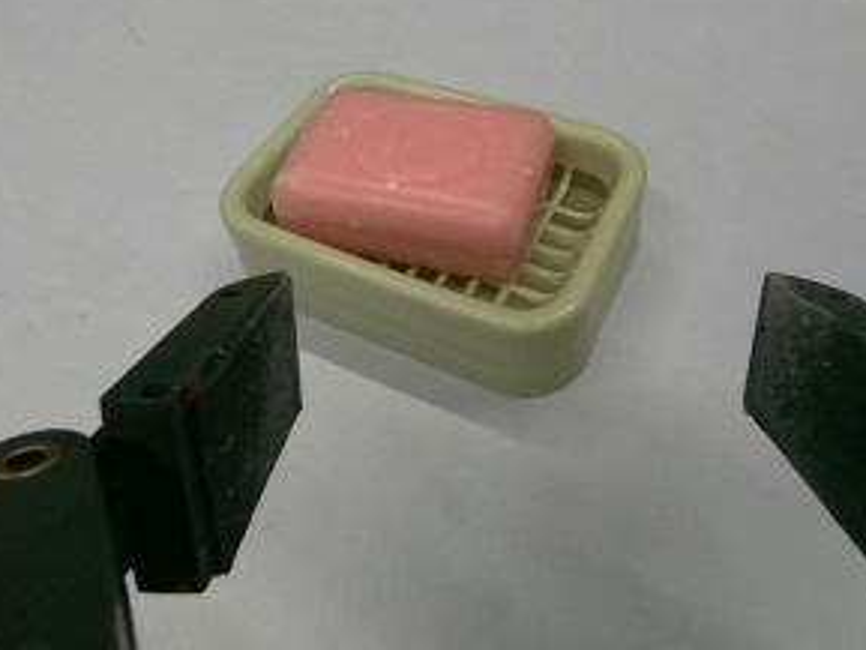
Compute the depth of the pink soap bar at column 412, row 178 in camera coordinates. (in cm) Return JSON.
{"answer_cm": 19}
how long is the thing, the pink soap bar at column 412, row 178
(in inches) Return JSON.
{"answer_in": 3}
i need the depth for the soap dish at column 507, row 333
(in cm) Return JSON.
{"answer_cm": 17}
